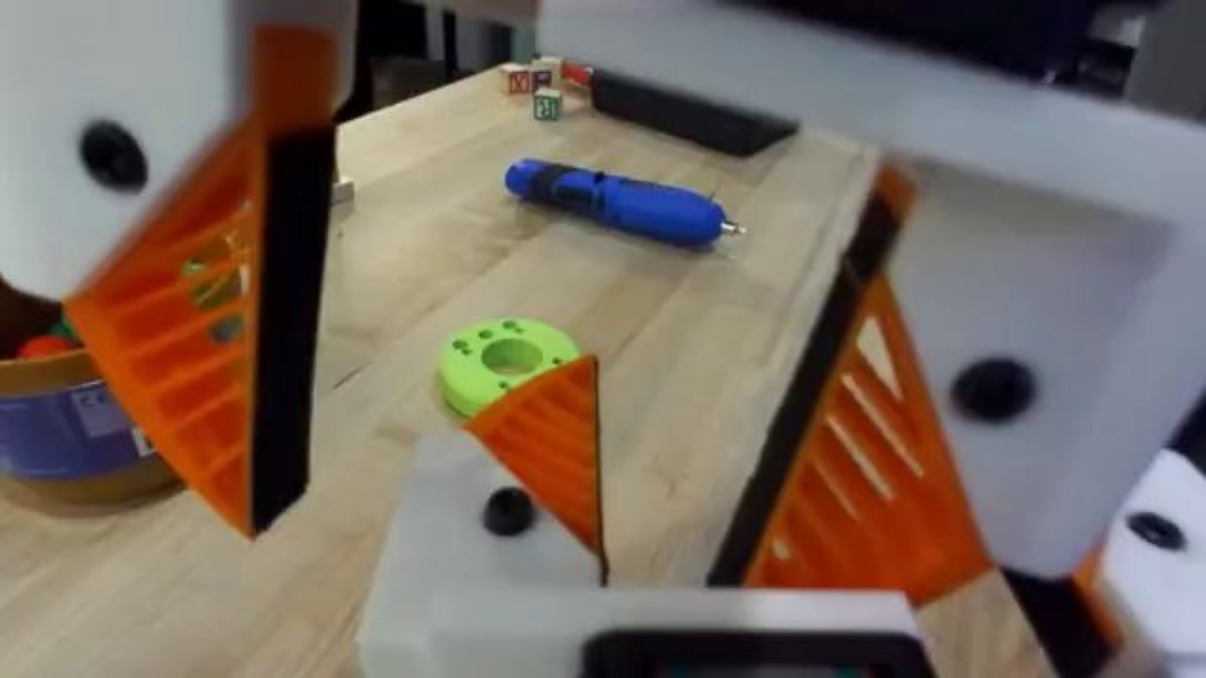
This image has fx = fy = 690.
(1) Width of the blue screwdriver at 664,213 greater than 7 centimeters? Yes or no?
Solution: No.
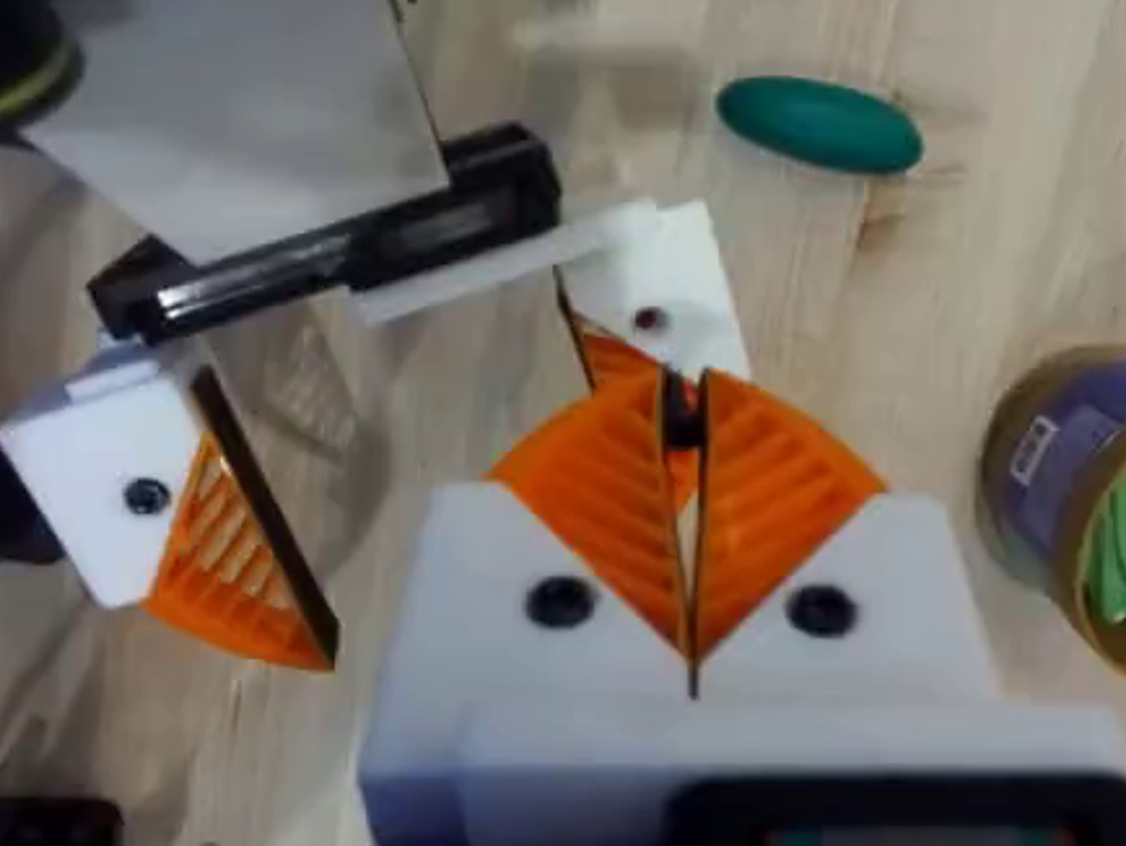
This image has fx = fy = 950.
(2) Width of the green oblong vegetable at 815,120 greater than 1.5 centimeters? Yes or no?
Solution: Yes.
